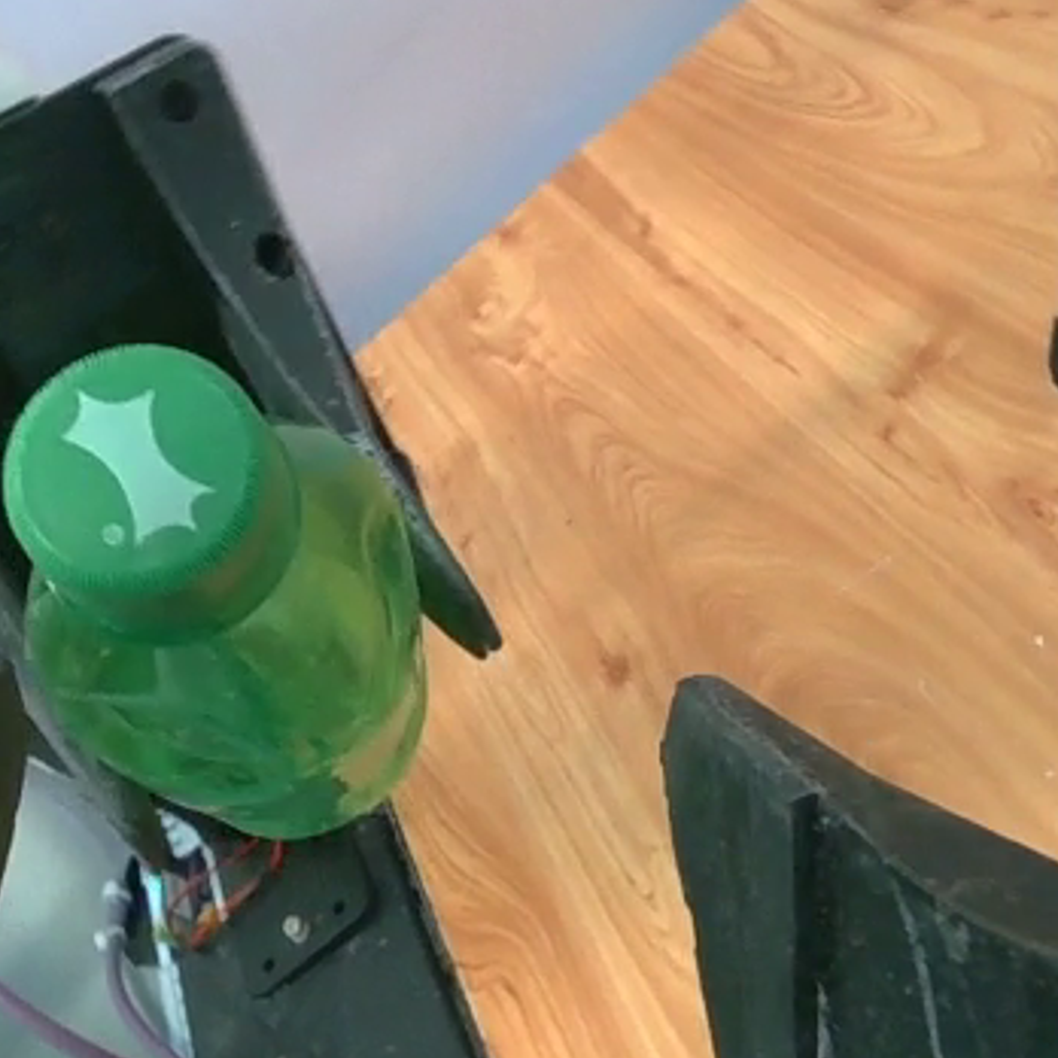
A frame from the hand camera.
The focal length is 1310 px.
### Would tapping the green bottle at (202,521) from the left move it closer to the middle of the image?
yes

### Suppose the left side of the image were blacked out. Would the green cap at (141,454) be hidden?
yes

